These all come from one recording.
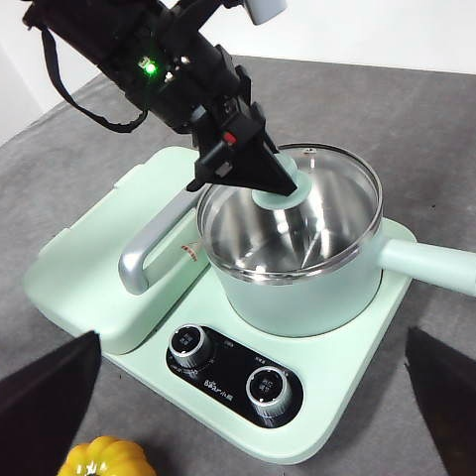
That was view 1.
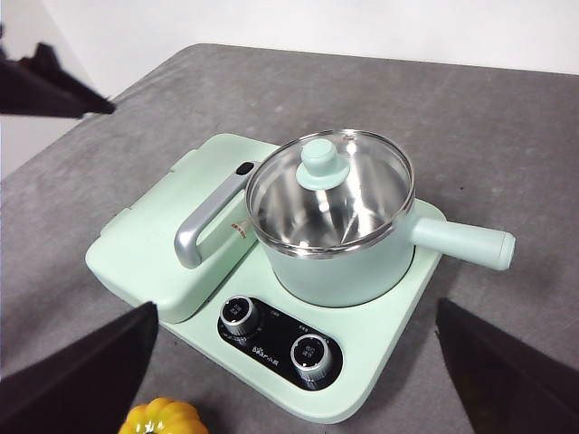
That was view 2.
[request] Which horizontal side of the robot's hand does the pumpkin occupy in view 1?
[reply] Left.
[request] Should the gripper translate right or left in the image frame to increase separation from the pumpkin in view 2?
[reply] Right.
